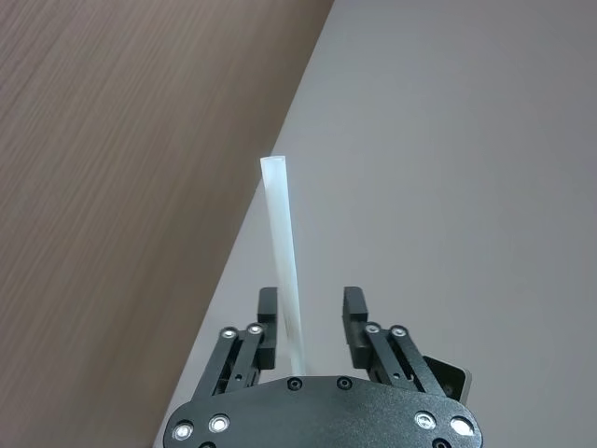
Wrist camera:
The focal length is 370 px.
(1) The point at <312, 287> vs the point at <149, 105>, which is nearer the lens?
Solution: the point at <149, 105>
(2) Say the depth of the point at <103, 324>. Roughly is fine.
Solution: 457mm
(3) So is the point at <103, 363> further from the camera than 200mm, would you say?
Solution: yes
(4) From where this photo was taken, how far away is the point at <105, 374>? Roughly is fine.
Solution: 496mm
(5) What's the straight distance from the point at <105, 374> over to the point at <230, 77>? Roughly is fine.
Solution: 465mm
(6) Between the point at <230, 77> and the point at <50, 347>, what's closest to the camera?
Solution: the point at <50, 347>
